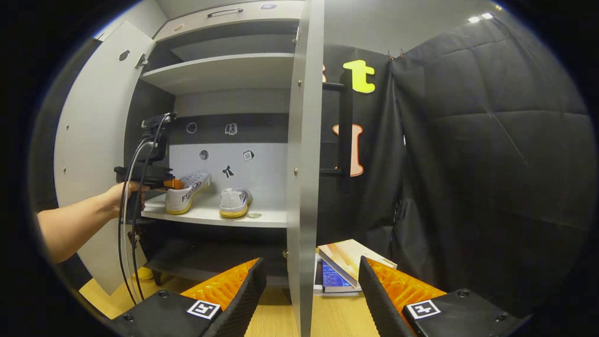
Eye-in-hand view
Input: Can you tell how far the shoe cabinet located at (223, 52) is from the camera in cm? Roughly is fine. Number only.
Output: 54
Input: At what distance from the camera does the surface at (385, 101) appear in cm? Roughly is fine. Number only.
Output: 95
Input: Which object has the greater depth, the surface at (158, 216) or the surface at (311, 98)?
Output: surface at (158, 216)
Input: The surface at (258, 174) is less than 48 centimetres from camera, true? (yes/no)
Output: No.
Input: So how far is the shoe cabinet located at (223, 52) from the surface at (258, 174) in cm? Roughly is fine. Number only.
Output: 55
